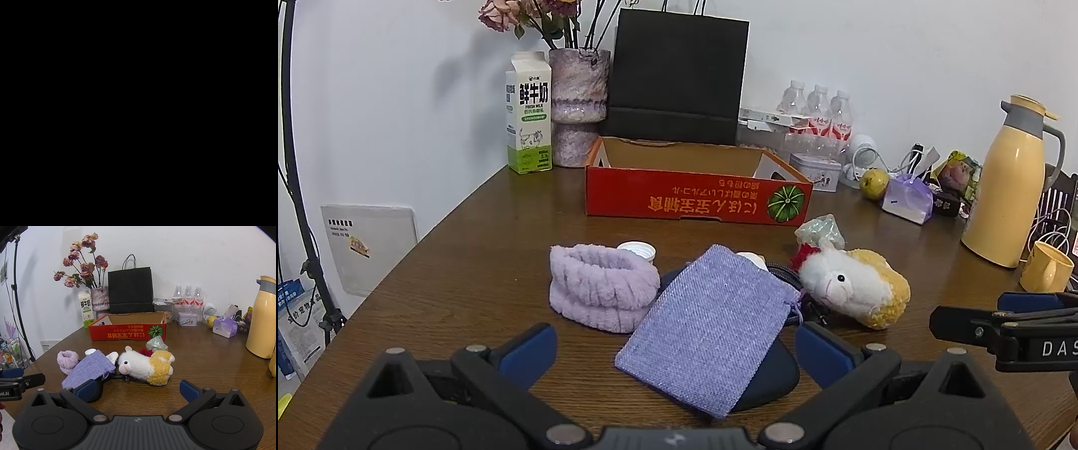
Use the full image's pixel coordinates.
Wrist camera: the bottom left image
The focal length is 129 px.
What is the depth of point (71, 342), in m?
0.57
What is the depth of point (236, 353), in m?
0.38
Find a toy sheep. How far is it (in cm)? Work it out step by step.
Pixel: (146, 365)
Opposite edges: (117, 361), (173, 370)
Apparent size = √((173 − 117)² + (370 − 361)²) = 57 px
Real size ≈ 12.1 cm
Depth = focal length × real size ÷ apparent size = 129 × 12.1 ÷ 57 = 27.4 cm
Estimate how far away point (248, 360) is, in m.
0.33
